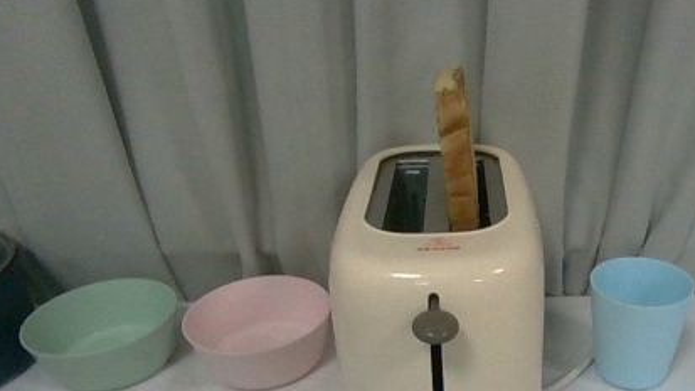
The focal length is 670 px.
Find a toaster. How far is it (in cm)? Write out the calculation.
Location: (438, 309)
Edges: (334, 312), (542, 312)
Apparent size = 542 - 334 = 208 px
Real size ≈ 12.1 cm
Distance from the camera = focal length * real size / apparent size = 670 * 12.1 / 208 = 39.0 cm
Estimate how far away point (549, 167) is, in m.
0.530
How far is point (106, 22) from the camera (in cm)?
49.1
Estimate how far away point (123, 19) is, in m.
0.487
